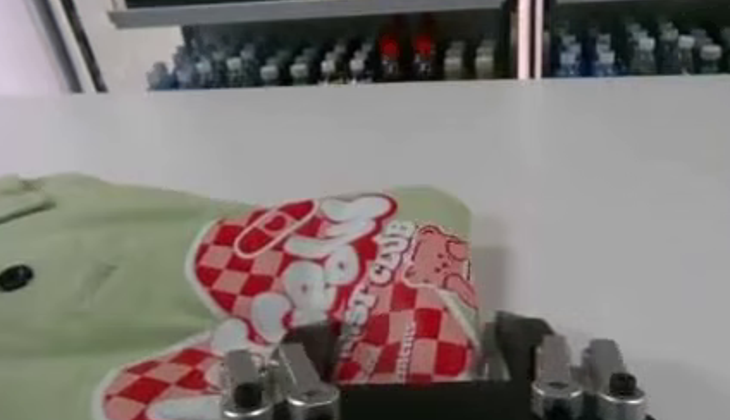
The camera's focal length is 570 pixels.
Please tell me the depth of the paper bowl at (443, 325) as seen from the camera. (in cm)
Not found.

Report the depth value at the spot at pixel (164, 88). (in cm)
147.8 centimetres.

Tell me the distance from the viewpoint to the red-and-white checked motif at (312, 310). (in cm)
22.5 centimetres.

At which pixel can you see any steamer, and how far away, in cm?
Not in this picture.

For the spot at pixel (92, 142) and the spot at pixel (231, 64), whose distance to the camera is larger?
The spot at pixel (231, 64).

